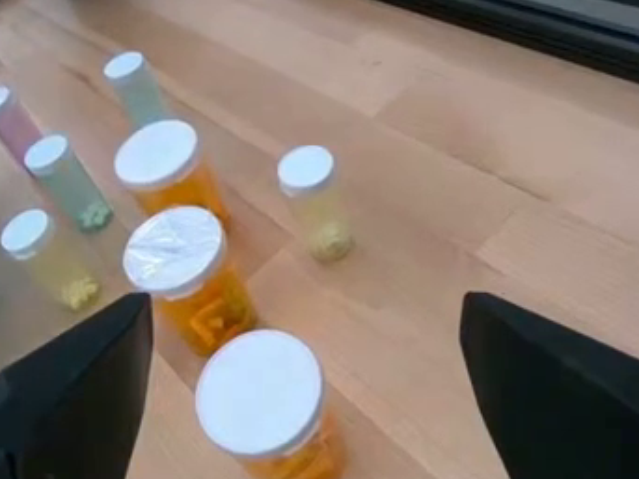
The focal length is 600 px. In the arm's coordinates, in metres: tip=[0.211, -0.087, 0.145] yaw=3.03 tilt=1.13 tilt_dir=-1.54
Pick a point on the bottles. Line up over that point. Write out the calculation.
Bottles: at (164, 174)
Spot straight below the gripper: below the picture
Offset right in the picture ≈ -0.093 m
Offset up in the picture ≈ 0.164 m
Picture right, in the arm's axes = (cos(yaw), sin(yaw)) = (cos(3.03), sin(3.03)) = (-0.994, 0.111)
Picture up, in the arm's axes = (-sin(yaw), cos(yaw)) = (-0.111, -0.994)
Move = offset right * picture right + offset up * picture up = -0.093 * (-0.994, 0.111) + 0.164 * (-0.111, -0.994) = (0.074, -0.173) m
New position = tip + move = (0.211, -0.087) + (0.074, -0.173) = (0.285, -0.260) m
Length of the move = sqrt(0.074^2 + (-0.173)^2) = 0.188 m
Lined up before the move (within 0.02 m)? 0.188 >= 0.02, so no
